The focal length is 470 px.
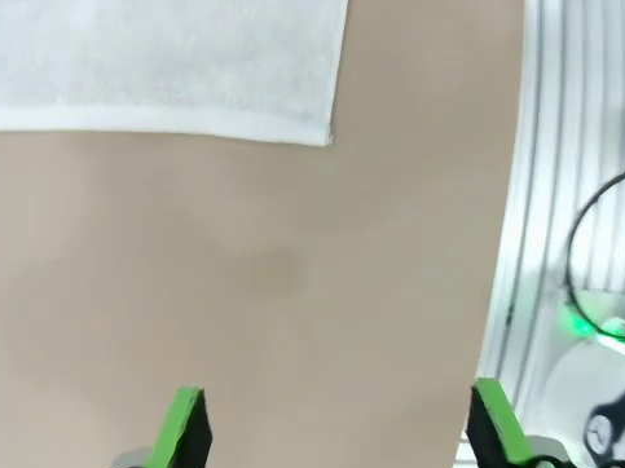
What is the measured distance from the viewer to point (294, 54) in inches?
12.47

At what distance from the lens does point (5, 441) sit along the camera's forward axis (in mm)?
354

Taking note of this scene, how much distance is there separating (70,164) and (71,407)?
0.203 metres

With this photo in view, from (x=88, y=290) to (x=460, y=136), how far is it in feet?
0.991

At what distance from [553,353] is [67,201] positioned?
508 mm

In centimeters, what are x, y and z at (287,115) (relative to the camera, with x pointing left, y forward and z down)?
(1.8, 32.1, -8.3)

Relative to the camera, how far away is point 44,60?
1.042 ft

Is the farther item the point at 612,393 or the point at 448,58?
the point at 612,393

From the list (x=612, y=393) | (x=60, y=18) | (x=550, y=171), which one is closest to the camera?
(x=60, y=18)

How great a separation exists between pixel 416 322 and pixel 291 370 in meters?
0.099

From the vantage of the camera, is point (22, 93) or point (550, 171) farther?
point (550, 171)

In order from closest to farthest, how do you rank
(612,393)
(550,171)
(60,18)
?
(60,18)
(612,393)
(550,171)

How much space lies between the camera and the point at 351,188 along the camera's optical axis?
0.326 metres

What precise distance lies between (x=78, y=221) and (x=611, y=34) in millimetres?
585

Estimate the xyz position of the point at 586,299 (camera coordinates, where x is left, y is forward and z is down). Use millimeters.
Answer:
(-309, 463, 70)

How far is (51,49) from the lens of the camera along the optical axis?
1.039 feet

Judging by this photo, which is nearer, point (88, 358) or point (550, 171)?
point (88, 358)

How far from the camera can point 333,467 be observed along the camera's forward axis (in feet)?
1.141

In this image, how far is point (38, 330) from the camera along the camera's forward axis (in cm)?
34.0

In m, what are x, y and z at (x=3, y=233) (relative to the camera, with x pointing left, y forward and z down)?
(0.258, 0.333, -0.005)

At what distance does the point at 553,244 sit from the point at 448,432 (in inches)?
9.76

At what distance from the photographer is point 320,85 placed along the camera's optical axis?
319 mm

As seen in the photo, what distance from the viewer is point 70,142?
0.325m
